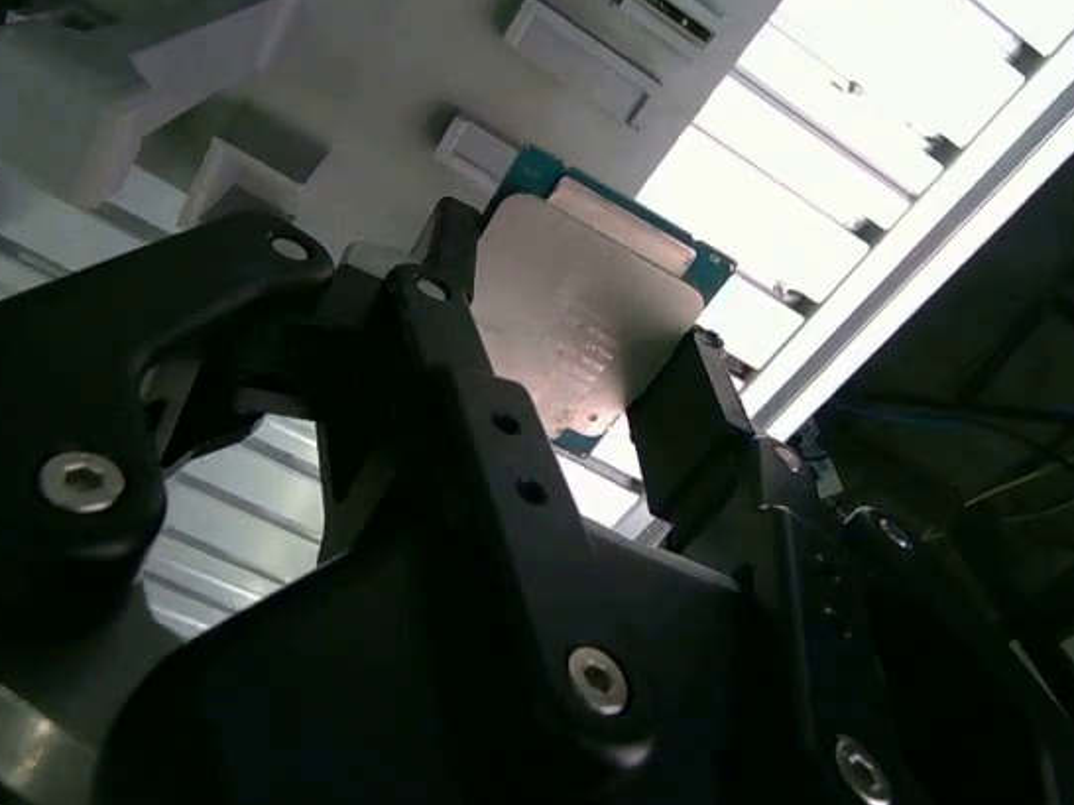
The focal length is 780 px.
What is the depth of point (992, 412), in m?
1.276
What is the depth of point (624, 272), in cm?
13.7
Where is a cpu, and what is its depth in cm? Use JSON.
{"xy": [581, 331], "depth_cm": 14.3}
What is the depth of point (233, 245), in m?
0.100
